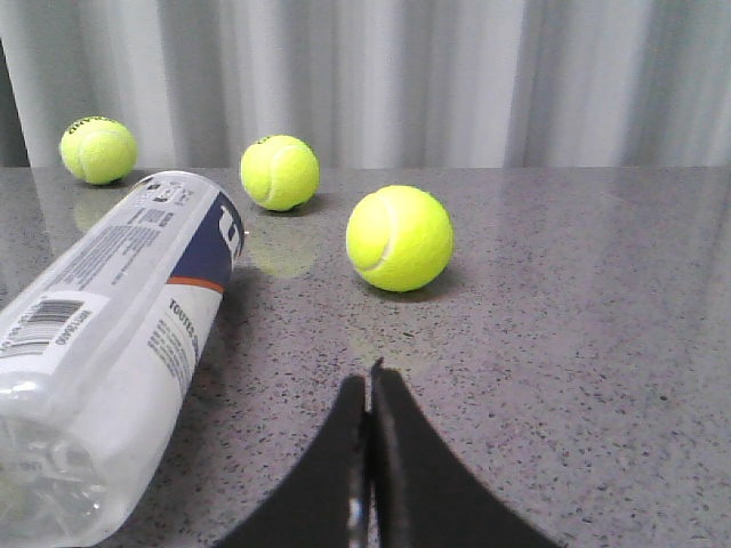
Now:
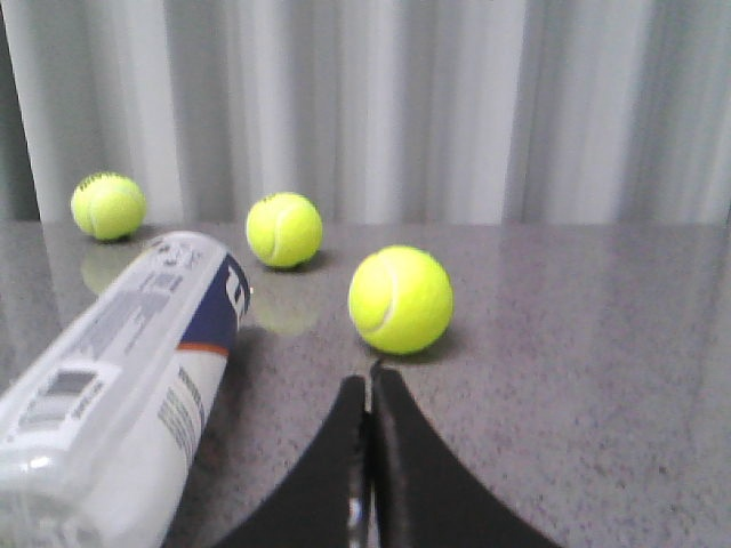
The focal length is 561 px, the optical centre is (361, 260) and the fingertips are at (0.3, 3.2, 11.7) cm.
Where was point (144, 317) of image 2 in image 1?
[133, 251]
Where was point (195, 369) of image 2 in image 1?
[188, 302]
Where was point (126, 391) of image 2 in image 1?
[113, 319]
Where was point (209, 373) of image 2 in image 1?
[203, 307]
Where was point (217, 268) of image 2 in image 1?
[209, 206]
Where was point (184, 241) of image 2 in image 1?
[175, 179]
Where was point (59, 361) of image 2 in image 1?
[44, 291]
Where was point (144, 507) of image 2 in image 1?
[136, 431]
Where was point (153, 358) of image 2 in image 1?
[142, 290]
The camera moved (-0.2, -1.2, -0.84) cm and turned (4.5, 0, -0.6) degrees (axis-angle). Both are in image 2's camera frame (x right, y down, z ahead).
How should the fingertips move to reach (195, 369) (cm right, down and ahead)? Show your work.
In image 1: (188, 302)
Lens distortion: small
With the camera's turn undone = (188, 302) rotated by (-4.5, 0, 0.6) degrees = (186, 345)
Disparity in y = 345 - 369 = -24 px
Pixels from centre = 345 - 260 = 85 px
Depth = (focal length * move down - pixels from centre * move ahead) / disparity = (561 * (-1.2) - 85 * (-0.84)) / (-24) = (-673.2 - (-71.4)) / (-24) = -601.8 / (-24) = 25.1 cm
Right of the camera = (x - centre x) * depth / focal length = (195 - 361) * 25.1 / 561 = -7.4 cm
Down from the camera = (y - centre y) * depth / focal length = (369 - 260) * 25.1 / 561 = 4.9 cm
From the fingertips = (right, down, depth) - fingertips = (-7.4, 4.9, 25.1) - (0.3, 3.2, 11.7) = (-7.7, 1.7, 13.4) cm
Is that point where the fingertips would close? no
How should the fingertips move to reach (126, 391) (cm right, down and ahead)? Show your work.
In image 1: (113, 319)
Lens distortion: small
With the camera's turn undone = (113, 319) rotated by (-4.5, 0, 0.6) degrees = (109, 361)
Disparity in y = 361 - 391 = -30 px
Pixels from centre = 361 - 260 = 101 px
Depth = (focal length * move down - pixels from centre * move ahead) / disparity = (561 * (-1.2) - 101 * (-0.84)) / (-30) = (-673.2 - (-84.84)) / (-30) = -588.36 / (-30) = 19.6 cm
Right of the camera = (x - centre x) * depth / focal length = (126 - 361) * 19.6 / 561 = -8.2 cm
Down from the camera = (y - centre y) * depth / focal length = (391 - 260) * 19.6 / 561 = 4.6 cm
From the fingertips = (right, down, depth) - fingertips = (-8.2, 4.6, 19.6) - (0.3, 3.2, 11.7) = (-8.5, 1.4, 7.9) cm
Is that point where the fingertips would close? no
